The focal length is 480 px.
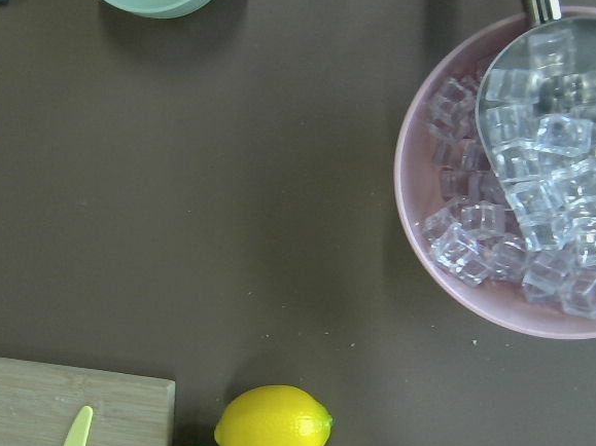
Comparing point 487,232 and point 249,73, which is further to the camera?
point 249,73

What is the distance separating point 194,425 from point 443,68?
355mm

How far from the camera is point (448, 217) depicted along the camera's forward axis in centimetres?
33.8

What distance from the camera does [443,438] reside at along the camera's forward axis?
39.3cm

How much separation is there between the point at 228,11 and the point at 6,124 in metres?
0.231

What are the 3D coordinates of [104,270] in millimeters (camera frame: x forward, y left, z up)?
(432, 175, -43)

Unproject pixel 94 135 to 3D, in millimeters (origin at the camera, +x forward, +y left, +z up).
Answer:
(428, 183, 79)

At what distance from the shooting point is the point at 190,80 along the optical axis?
1.355 ft

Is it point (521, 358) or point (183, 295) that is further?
point (183, 295)

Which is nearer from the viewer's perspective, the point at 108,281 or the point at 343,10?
the point at 343,10

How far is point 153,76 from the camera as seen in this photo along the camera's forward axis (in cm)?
41.8

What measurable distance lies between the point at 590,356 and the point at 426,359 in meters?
0.126

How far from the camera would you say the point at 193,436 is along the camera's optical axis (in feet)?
1.392

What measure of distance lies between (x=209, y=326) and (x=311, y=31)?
0.878ft

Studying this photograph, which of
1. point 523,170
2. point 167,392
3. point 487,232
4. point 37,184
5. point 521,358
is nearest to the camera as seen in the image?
point 523,170

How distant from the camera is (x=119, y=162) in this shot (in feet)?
1.396

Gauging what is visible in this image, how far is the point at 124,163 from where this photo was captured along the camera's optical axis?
0.425 metres

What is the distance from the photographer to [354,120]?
39.3 centimetres

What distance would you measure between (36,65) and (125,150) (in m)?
0.117

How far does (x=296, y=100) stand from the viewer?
1.312 feet

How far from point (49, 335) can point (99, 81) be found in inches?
9.35

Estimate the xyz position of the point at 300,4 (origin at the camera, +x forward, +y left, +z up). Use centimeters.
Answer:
(39.7, -0.2, 18.3)

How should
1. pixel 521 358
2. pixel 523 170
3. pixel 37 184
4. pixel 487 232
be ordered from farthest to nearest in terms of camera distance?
pixel 37 184
pixel 521 358
pixel 487 232
pixel 523 170
